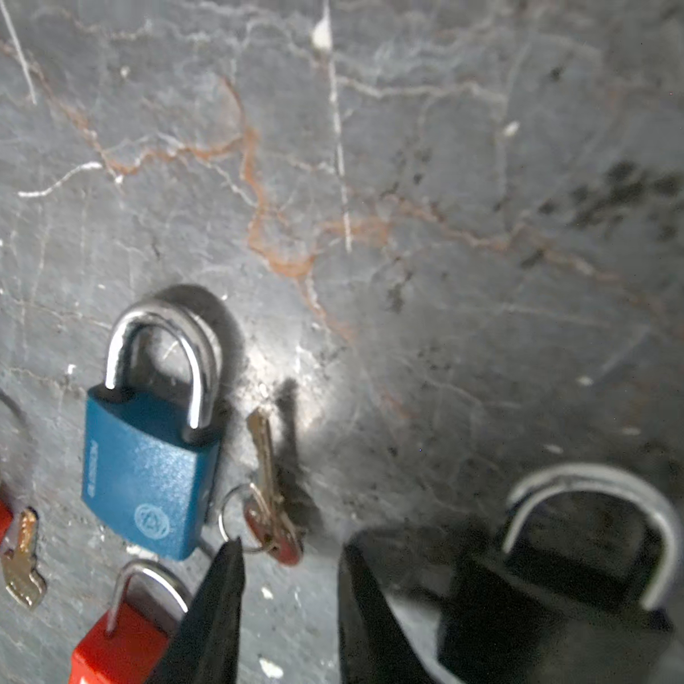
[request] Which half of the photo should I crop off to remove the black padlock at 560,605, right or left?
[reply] right
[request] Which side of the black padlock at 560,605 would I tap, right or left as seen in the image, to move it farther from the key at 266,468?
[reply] left
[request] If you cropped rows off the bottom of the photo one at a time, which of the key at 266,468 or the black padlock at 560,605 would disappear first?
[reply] the black padlock
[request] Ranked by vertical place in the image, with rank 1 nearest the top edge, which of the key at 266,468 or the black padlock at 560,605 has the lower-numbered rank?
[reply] the key
